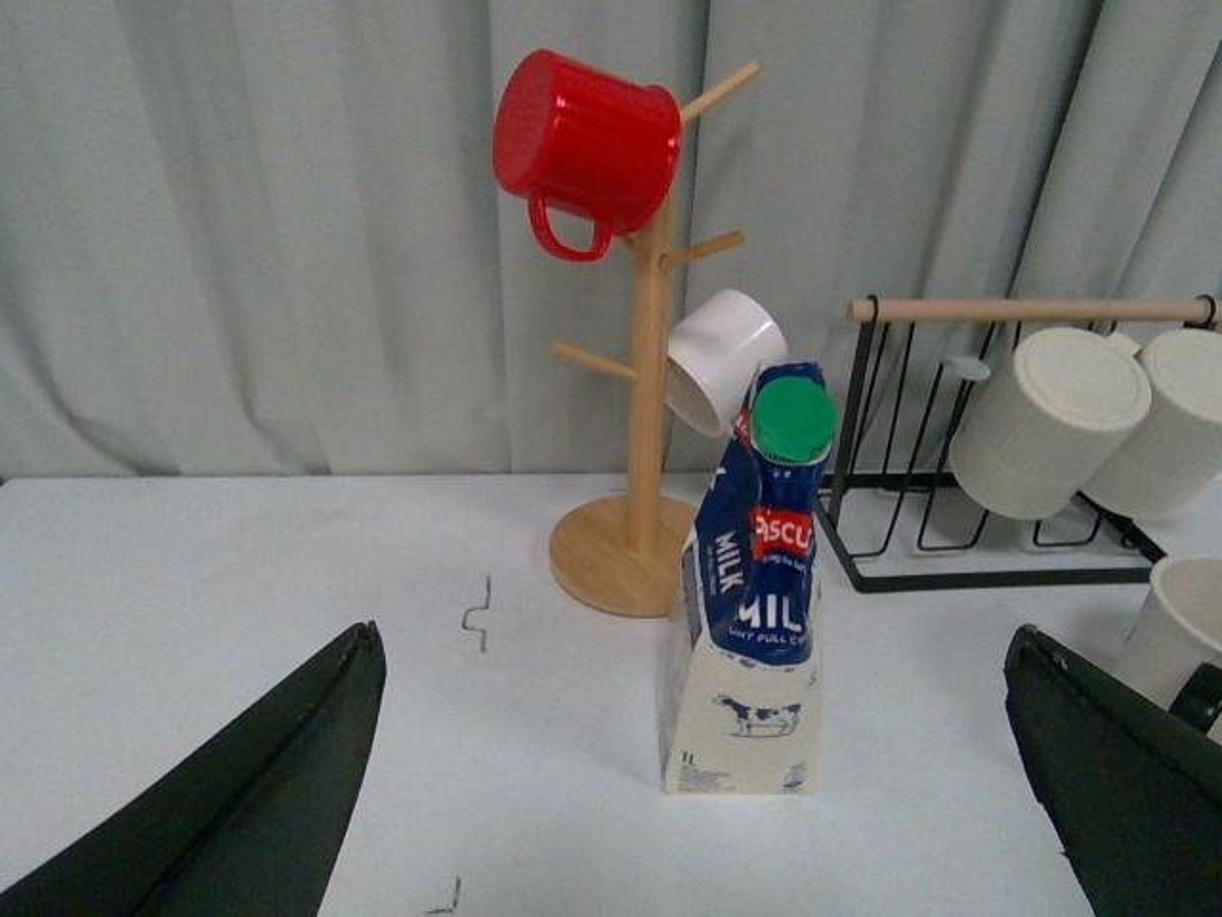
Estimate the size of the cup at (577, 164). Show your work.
True size ≈ 8.2 cm
Edges: (549, 251), (608, 74)
Apparent size = √((608 - 549)² + (251 - 74)²) = 187 px
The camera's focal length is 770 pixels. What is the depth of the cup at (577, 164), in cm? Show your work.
Depth = focal length · true size / apparent size = 770 · 8.2 / 187 = 33.8 cm
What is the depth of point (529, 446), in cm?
59.6
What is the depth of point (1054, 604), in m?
0.501
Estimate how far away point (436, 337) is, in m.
0.530
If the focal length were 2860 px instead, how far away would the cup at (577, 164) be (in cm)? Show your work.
Depth = focal length · true size / apparent size = 2860 · 8.2 / 187 = 125.4 cm
